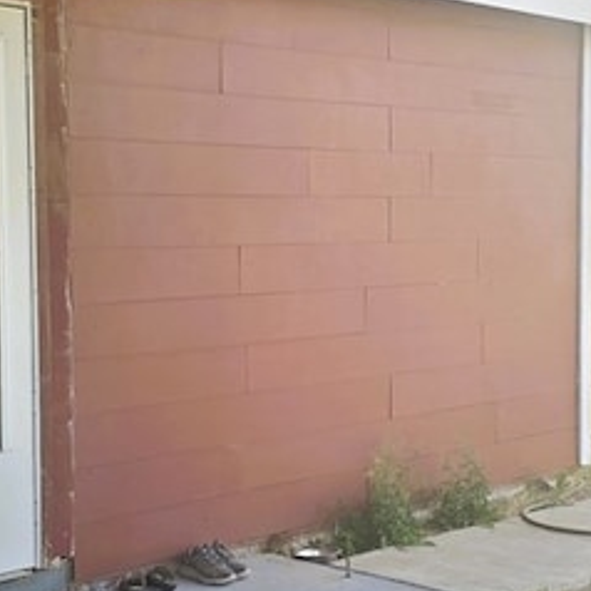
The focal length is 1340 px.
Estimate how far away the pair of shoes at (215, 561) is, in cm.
525.0
